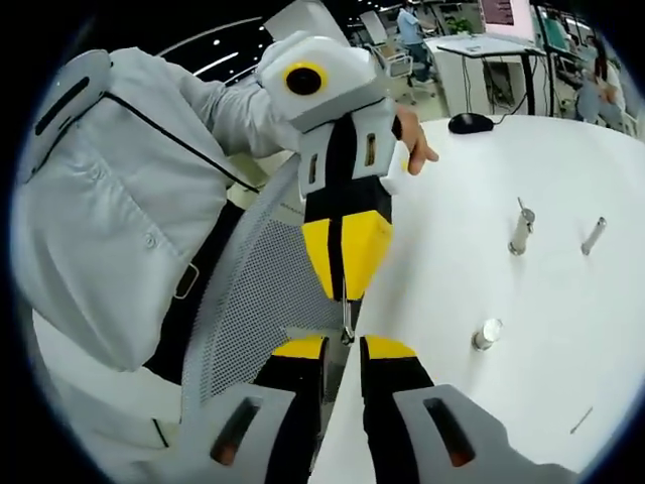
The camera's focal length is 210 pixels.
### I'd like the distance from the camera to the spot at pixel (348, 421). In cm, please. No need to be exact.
18 cm

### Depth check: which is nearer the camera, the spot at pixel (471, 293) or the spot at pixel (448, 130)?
the spot at pixel (471, 293)

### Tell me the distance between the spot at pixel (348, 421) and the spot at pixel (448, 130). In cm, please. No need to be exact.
56 cm

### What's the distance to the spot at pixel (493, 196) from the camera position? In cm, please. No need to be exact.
25 cm

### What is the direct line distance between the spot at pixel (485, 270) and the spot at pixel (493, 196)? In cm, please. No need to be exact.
13 cm

